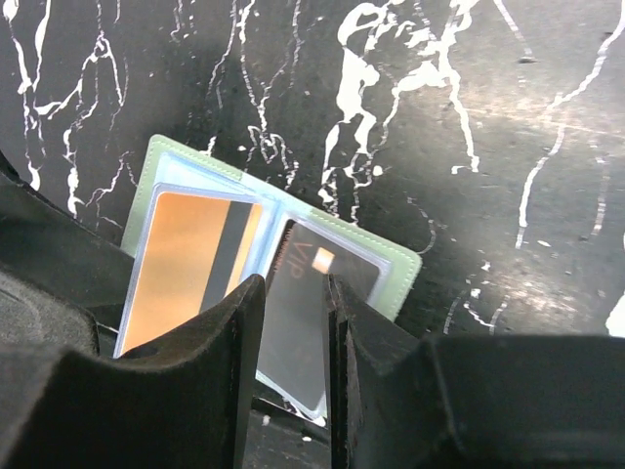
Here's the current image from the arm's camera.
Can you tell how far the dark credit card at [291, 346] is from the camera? 20.7cm
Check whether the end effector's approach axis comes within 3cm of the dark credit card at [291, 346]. no
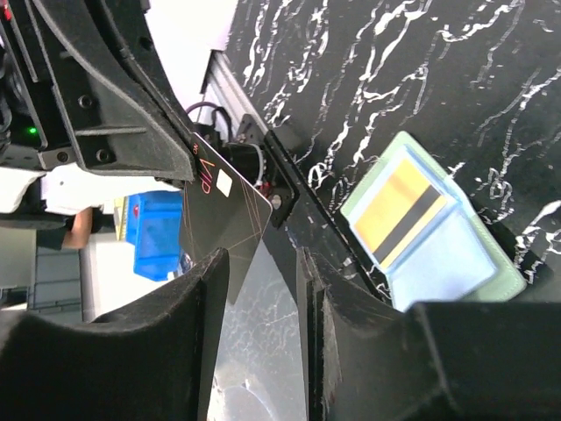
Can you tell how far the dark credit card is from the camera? 16.0cm
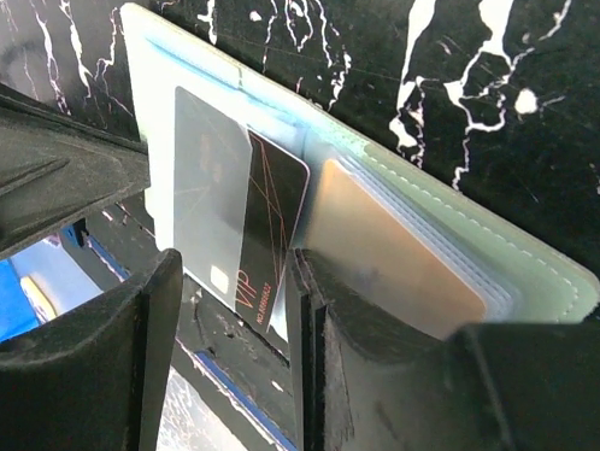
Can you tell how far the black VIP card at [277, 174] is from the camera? 14.0cm
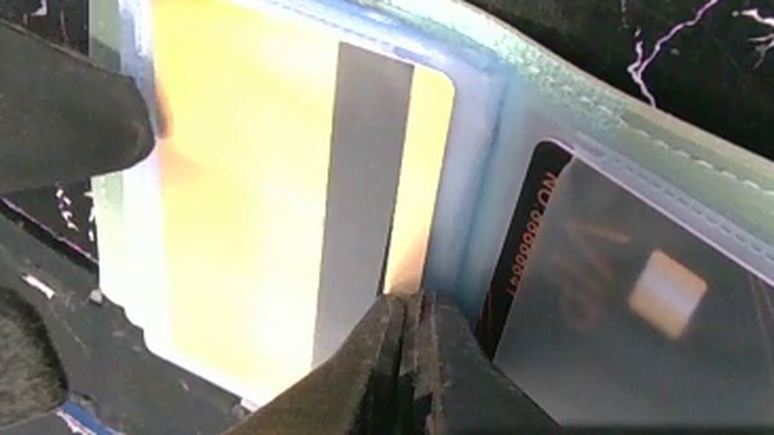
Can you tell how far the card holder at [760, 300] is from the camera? 11.3cm
